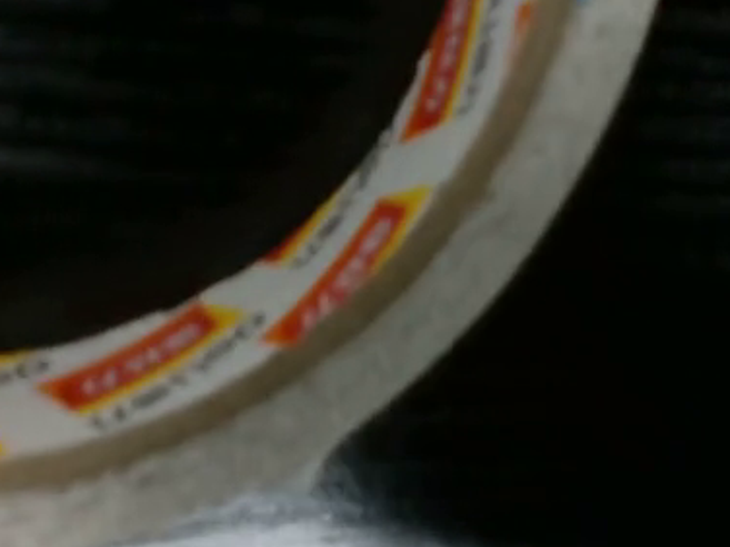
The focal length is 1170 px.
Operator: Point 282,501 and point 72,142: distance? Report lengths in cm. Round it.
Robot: 4
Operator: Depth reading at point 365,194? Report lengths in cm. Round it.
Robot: 11
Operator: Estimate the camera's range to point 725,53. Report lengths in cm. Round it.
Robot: 12
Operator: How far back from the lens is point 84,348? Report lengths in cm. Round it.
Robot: 11
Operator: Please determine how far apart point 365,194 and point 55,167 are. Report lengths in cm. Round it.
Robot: 3
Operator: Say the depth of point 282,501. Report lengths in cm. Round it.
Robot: 12
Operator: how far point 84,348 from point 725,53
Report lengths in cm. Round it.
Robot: 7
